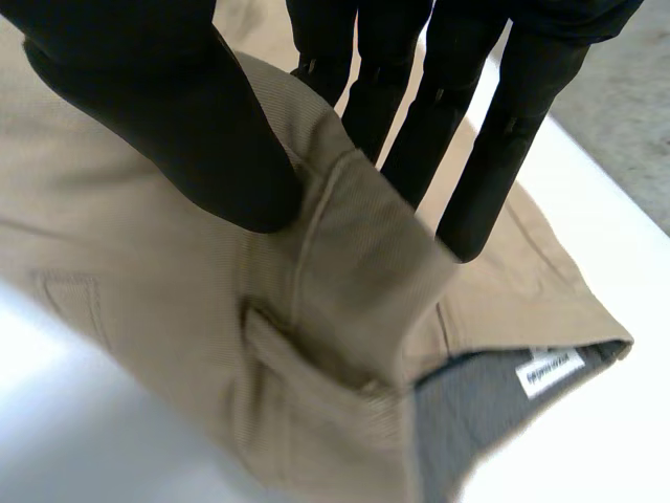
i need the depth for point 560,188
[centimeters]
47.5 centimeters.
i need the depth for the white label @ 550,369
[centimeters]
25.1 centimeters.
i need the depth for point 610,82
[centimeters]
57.3 centimeters.
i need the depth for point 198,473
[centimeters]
16.1 centimeters.
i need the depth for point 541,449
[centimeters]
21.6 centimeters.
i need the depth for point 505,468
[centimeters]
20.1 centimeters.
